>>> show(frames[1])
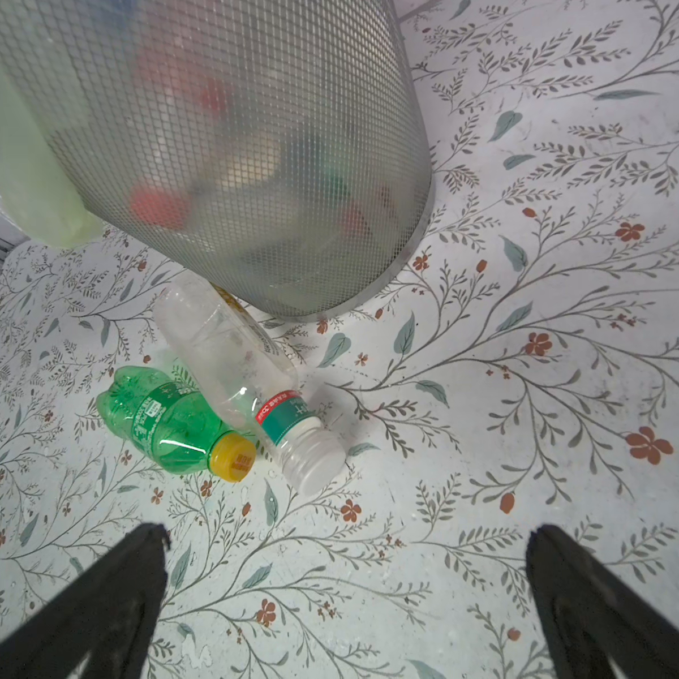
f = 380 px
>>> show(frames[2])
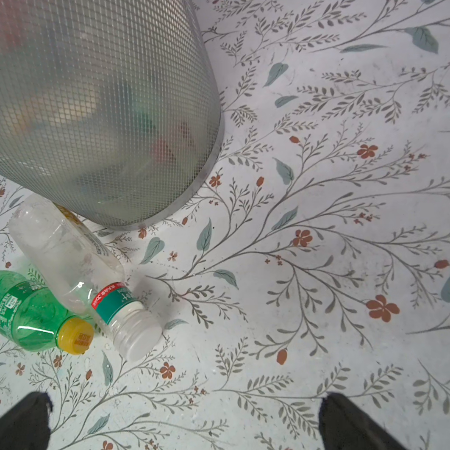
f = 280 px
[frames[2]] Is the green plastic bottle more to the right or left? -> left
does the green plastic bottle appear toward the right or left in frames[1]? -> left
